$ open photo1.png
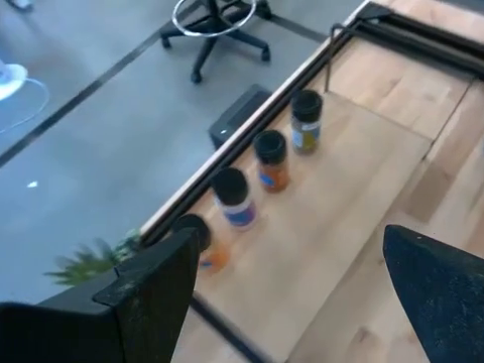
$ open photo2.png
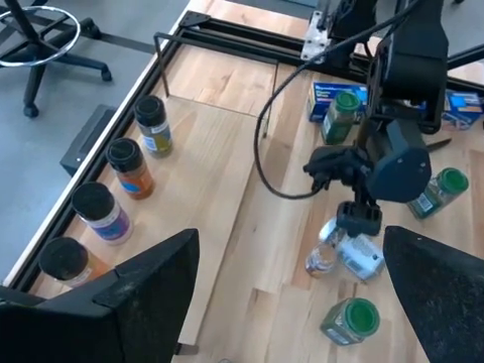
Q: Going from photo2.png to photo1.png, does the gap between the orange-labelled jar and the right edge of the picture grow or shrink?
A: shrink
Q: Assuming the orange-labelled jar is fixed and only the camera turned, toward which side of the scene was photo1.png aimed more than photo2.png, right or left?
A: left
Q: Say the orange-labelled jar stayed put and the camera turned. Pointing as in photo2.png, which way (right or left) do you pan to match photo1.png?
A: left
